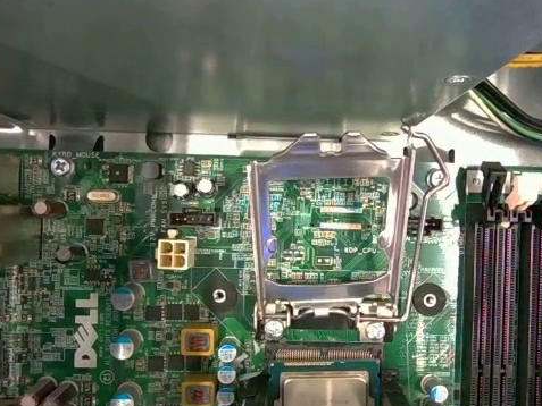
larger camera distance the spot at (315, 7) or the spot at (190, 258): the spot at (190, 258)
the spot at (219, 297) depth value: 6.3 inches
the spot at (46, 124) z-depth: 6.3 inches
the spot at (257, 296)/the spot at (92, 98) closer to camera: the spot at (92, 98)
the spot at (271, 314) distance to camera: 6.1 inches
